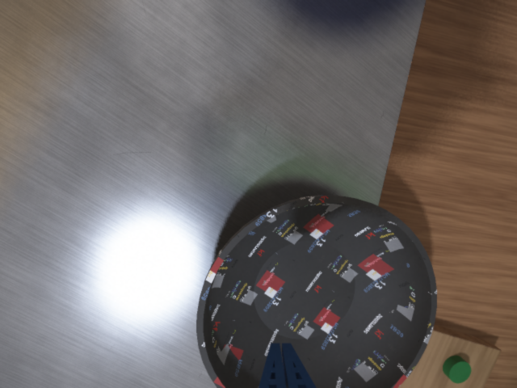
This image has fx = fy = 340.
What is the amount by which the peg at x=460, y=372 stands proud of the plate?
about 7 mm
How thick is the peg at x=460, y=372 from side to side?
about 18 mm
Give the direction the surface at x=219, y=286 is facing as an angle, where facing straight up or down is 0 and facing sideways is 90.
about 48 degrees
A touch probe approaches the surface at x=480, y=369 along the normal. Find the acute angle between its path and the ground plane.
about 90 degrees
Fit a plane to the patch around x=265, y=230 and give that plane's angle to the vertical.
about 50 degrees
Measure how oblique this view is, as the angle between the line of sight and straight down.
about 13 degrees
